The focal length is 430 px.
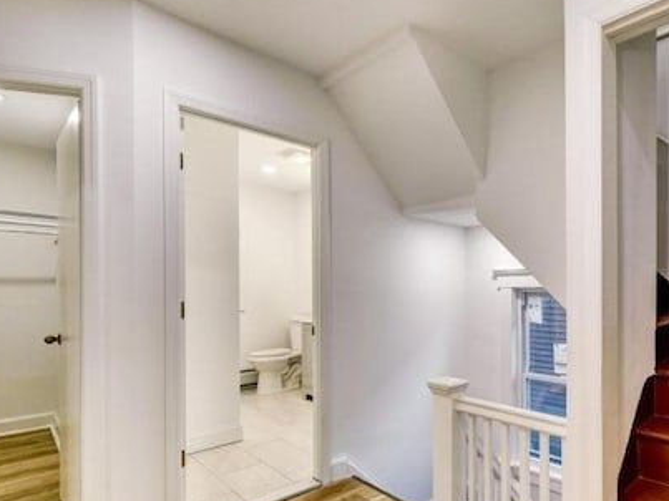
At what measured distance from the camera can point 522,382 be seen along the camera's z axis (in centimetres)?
350

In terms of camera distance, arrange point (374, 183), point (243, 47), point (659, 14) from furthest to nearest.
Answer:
1. point (374, 183)
2. point (243, 47)
3. point (659, 14)

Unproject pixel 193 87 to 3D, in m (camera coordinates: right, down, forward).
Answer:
(-0.66, -0.79, 2.34)

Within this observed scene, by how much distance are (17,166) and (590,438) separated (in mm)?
4616

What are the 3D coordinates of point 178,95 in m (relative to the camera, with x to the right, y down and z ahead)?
(-0.71, -0.72, 2.28)

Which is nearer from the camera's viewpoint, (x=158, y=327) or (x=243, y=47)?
(x=158, y=327)

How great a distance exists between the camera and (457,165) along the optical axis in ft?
8.54

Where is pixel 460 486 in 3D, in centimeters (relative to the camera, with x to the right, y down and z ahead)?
(60, 112, 188)

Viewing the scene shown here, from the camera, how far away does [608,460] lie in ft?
4.23

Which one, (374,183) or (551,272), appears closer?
(551,272)

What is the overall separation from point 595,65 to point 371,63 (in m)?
1.37

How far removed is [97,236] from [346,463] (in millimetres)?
1862

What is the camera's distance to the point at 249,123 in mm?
2501

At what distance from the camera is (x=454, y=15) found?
2144 mm

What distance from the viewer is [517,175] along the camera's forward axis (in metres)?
2.41

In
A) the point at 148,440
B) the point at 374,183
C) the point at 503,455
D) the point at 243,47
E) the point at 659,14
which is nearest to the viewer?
the point at 659,14

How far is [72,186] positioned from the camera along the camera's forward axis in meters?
2.39

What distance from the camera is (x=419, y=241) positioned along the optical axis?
3312mm

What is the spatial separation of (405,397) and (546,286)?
1.37 metres

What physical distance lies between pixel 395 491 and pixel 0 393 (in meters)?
3.24

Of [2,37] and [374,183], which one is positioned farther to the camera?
[374,183]

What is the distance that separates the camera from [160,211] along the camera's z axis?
86.9 inches

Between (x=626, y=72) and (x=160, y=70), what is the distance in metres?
2.03
